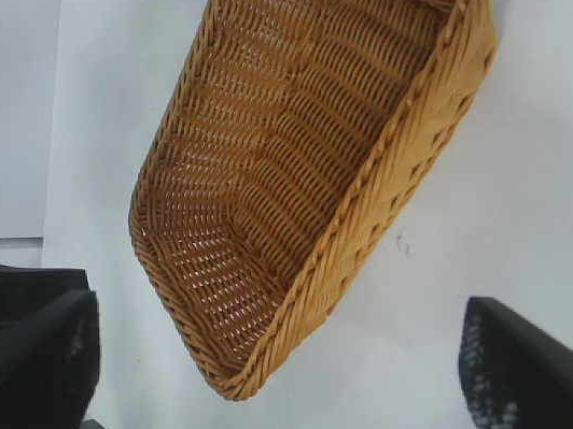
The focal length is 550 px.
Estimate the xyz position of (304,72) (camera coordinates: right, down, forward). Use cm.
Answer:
(1.3, -10.3, 39.7)

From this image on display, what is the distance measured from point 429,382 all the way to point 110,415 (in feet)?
1.287

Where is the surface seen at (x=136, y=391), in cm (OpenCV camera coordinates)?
(-14.9, 17.6, 55.9)

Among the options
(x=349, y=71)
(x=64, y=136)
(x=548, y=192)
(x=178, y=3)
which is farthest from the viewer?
(x=64, y=136)

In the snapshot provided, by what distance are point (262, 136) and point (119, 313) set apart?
0.285 metres

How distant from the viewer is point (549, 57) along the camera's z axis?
28.6cm

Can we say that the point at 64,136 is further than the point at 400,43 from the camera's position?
Yes

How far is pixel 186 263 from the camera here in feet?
1.327

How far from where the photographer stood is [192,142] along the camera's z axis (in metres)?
0.403

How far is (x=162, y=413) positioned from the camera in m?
0.524

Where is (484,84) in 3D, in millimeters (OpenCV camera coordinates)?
(111, -73, 310)

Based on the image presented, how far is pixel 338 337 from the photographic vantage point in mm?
374

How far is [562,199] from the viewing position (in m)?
0.279

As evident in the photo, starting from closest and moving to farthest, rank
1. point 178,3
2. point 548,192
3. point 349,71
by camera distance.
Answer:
point 548,192, point 349,71, point 178,3

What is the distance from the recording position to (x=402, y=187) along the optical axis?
29.9 cm

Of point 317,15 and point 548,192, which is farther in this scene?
point 317,15

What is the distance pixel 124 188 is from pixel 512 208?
0.423m

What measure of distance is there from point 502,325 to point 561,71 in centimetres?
22.4

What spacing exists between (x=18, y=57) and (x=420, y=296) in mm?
662

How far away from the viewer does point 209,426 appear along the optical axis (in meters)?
0.472

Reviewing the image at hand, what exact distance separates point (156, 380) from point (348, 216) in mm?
342

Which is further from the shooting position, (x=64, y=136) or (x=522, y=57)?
(x=64, y=136)

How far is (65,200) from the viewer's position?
0.700 meters
